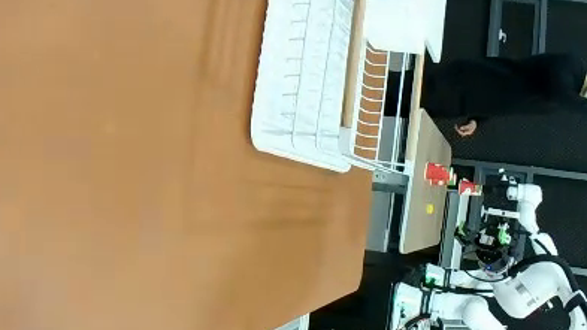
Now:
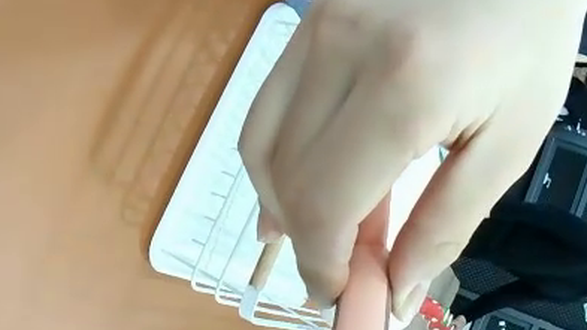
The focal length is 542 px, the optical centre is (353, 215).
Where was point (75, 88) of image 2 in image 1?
[184, 18]
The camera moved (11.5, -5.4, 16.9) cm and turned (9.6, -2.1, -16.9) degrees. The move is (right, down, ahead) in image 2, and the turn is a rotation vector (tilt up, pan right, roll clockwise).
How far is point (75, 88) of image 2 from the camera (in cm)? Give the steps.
Match in image 1: (184, 18)
Lens distortion: too large to triangulate
Depth ≈ 37.3 cm
